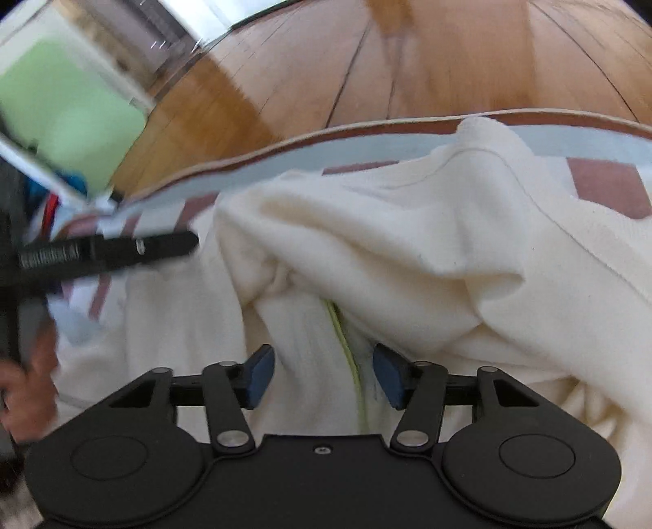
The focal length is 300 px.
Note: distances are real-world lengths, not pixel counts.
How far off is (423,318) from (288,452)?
0.076 m

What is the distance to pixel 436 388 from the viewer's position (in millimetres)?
76

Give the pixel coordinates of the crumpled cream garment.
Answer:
(408,252)

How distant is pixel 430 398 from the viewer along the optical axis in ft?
0.230

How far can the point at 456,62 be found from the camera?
14.25 inches

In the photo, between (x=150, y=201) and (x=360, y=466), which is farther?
(x=150, y=201)

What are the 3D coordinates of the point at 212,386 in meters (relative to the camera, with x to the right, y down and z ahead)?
(-0.030, 0.029, 0.077)

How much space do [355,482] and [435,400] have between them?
0.116 ft

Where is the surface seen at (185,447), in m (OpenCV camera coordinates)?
(-0.026, 0.032, 0.048)

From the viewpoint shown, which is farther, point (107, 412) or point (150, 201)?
point (150, 201)

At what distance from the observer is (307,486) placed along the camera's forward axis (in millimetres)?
42

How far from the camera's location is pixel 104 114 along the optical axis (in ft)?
2.241

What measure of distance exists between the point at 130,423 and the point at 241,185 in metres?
0.344

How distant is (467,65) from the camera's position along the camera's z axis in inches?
13.77

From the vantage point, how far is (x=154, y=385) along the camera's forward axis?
0.077 meters

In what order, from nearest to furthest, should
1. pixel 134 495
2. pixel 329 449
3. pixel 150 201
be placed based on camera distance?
pixel 134 495, pixel 329 449, pixel 150 201

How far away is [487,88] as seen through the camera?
1.005ft
